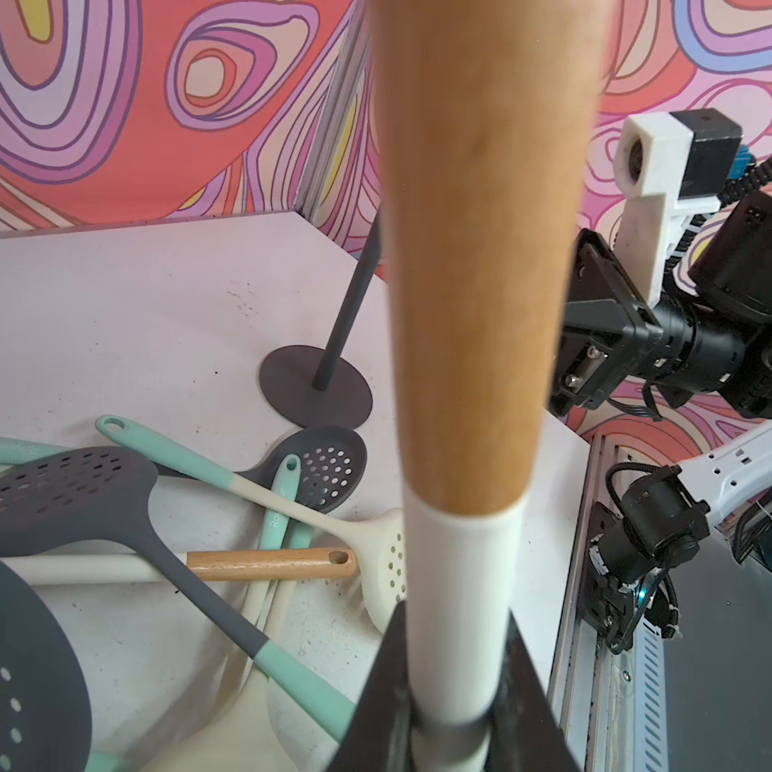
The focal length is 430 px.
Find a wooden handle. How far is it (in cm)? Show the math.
Location: (318, 562)
Edge pixels: (187, 565), (356, 562)
Size in pixels = sqrt((356 - 187)^2 + (565 - 562)^2) = 169 px
Actual size ≈ 11.9 cm
Depth = focal length * actual size / size in pixels = 430 * 11.9 / 169 = 30.3 cm
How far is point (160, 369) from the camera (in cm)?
44.6
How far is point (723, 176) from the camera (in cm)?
21.3
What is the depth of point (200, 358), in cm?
48.1
